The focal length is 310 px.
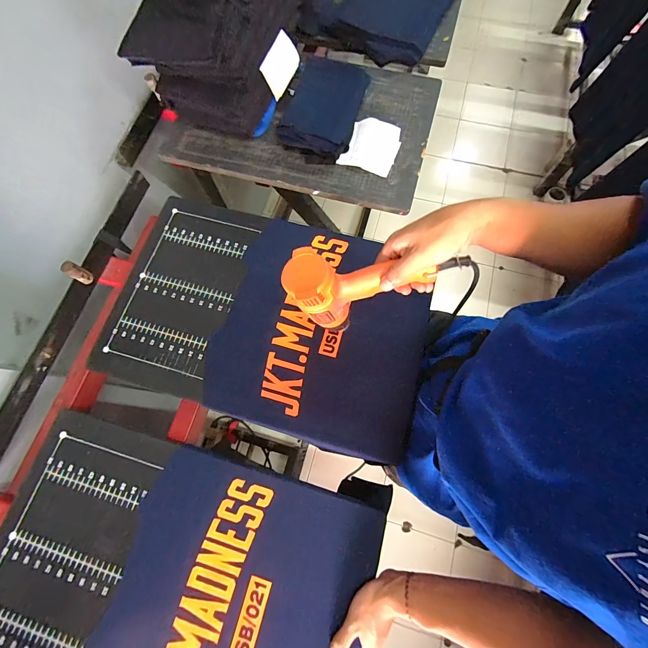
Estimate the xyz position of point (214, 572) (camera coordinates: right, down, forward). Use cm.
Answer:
(-16.9, 38.4, 48.5)

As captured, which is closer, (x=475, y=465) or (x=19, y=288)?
(x=475, y=465)

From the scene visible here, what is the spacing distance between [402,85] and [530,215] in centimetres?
64.6

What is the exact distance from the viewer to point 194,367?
579 mm

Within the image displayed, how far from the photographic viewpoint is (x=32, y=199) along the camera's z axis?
687 mm

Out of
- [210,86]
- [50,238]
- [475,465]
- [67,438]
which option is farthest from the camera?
[50,238]

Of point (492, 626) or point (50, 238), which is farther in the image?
point (50, 238)

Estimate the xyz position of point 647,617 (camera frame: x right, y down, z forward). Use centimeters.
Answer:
(17.6, 16.0, 17.1)

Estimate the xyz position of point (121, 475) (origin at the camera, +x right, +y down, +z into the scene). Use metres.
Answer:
(-0.345, 0.257, 0.532)

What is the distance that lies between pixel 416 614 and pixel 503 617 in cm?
10.9

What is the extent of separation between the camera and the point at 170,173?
96.2cm

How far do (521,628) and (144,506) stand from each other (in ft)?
1.794

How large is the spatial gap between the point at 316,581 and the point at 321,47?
123.6 cm

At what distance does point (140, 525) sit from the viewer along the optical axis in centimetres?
51.7

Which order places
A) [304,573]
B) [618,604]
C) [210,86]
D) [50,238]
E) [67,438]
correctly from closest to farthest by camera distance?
[618,604]
[304,573]
[67,438]
[210,86]
[50,238]

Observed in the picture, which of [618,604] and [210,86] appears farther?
[210,86]

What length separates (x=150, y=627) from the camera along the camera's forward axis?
0.472 meters

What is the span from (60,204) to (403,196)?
78.5 cm

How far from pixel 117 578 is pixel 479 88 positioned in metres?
2.796

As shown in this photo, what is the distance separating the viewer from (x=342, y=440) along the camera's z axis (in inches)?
21.31

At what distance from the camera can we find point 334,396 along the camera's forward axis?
0.564m

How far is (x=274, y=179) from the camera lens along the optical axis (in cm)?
72.0

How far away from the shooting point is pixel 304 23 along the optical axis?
32.17 inches
